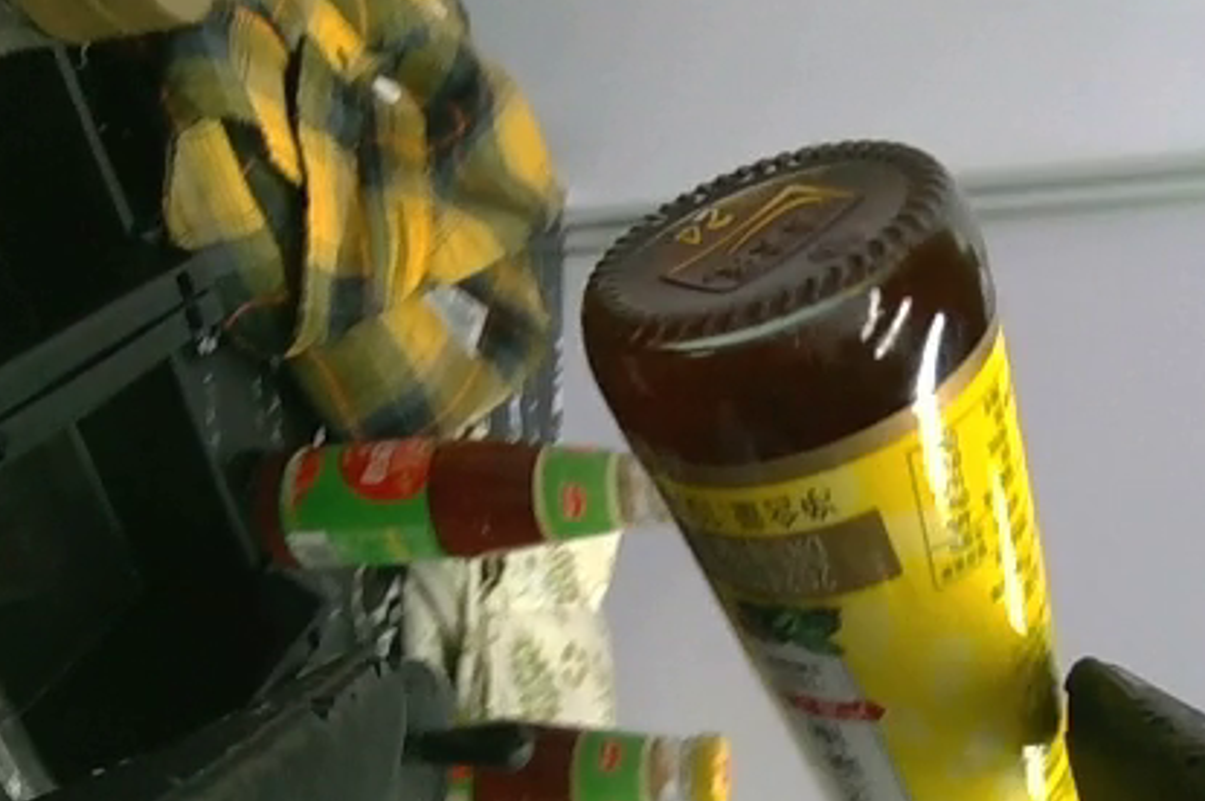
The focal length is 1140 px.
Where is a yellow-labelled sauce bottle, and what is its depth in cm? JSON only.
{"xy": [797, 349], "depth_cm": 10.4}
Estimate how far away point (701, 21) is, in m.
0.724
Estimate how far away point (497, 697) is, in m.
0.646
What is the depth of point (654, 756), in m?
0.491
